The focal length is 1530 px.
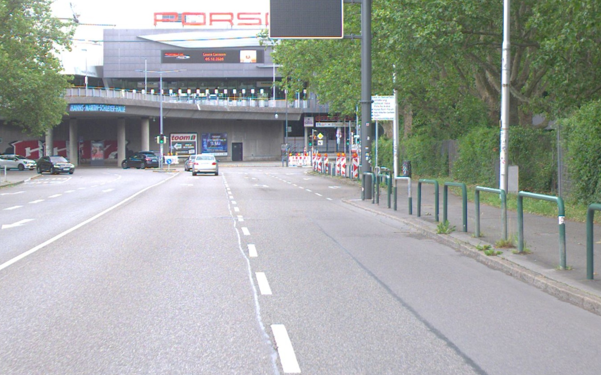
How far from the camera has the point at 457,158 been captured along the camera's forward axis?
257 ft

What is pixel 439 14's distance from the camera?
148 ft

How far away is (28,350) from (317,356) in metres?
2.26

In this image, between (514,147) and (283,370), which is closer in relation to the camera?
(283,370)

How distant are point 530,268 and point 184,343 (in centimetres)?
834

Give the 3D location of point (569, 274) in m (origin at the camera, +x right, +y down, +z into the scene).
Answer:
(3.31, 1.07, 18.85)

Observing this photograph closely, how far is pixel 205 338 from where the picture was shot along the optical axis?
42.1ft

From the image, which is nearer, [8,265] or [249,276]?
[249,276]

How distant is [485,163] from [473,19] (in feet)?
48.9

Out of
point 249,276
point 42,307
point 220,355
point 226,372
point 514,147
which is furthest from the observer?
point 514,147

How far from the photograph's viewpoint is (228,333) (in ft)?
43.5

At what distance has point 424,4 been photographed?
46.0 meters

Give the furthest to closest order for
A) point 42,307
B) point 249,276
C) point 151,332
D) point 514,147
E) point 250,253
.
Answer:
point 514,147 > point 250,253 > point 249,276 > point 42,307 > point 151,332

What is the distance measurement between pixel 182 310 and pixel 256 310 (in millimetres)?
725

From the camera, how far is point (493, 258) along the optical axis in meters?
22.7

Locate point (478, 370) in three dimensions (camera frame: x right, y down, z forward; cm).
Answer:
(128, 132, 1104)

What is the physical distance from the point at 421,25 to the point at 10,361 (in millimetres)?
34521

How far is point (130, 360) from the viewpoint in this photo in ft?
37.2

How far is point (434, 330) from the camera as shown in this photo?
536 inches

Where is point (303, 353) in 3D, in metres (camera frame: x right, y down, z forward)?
(0.02, 1.28, 11.87)

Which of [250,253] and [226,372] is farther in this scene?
[250,253]

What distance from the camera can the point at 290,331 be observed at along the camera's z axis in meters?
13.4

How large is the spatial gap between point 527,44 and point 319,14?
22.1ft
